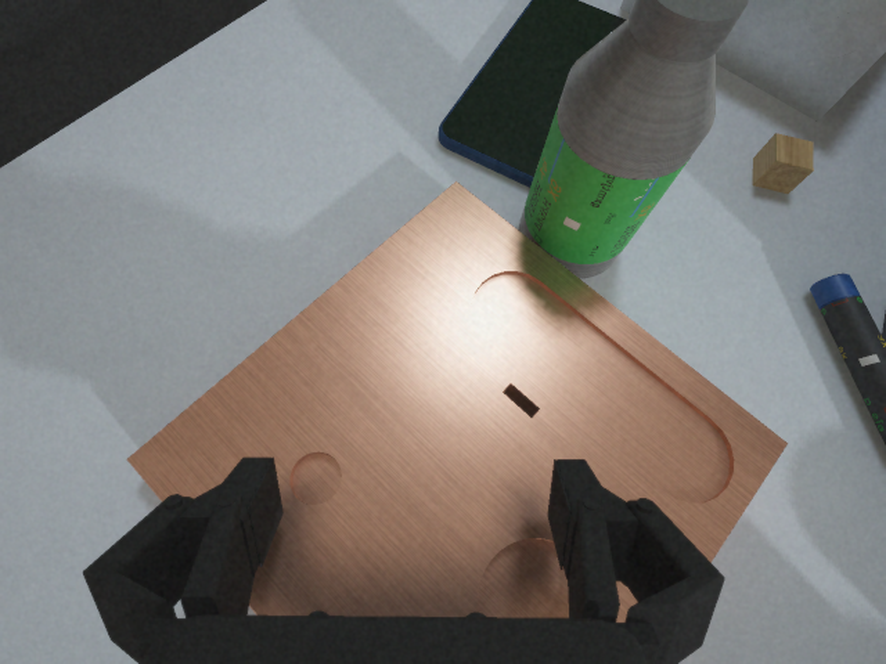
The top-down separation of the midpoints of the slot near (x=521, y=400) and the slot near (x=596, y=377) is 3 cm.
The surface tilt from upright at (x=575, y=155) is 1°.
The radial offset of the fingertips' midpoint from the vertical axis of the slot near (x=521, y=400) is 6 cm.
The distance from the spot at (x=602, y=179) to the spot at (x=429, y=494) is 13 cm.
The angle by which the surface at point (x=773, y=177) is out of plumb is 0°.
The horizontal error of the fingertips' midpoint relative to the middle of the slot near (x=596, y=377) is 9 cm.
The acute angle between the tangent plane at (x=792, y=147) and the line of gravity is 90°.
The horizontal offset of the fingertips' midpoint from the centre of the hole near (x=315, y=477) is 4 cm.
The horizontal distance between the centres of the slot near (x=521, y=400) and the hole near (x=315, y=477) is 9 cm.
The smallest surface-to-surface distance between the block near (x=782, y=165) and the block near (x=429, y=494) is 13 cm.
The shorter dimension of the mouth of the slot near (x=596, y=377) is 4 cm.
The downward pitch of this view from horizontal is 68°.
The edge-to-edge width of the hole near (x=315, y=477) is 2 cm.
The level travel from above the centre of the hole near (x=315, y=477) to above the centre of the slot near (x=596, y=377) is 12 cm.
